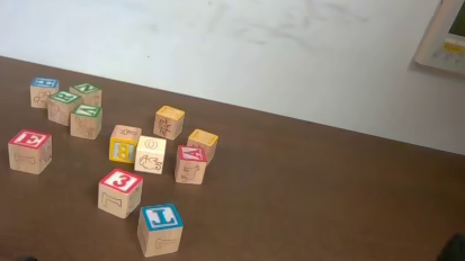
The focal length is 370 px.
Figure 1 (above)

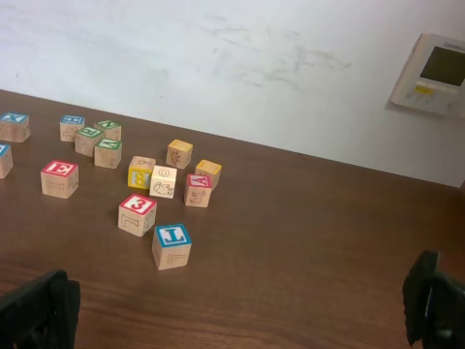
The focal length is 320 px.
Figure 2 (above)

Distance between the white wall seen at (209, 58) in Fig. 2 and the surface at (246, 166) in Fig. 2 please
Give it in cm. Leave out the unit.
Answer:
20.1
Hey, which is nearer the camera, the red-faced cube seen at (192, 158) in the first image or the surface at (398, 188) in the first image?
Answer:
red-faced cube seen at (192, 158) in the first image
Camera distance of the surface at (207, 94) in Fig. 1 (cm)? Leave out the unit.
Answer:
62.2
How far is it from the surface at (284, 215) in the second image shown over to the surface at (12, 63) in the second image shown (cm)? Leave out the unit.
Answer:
54.4
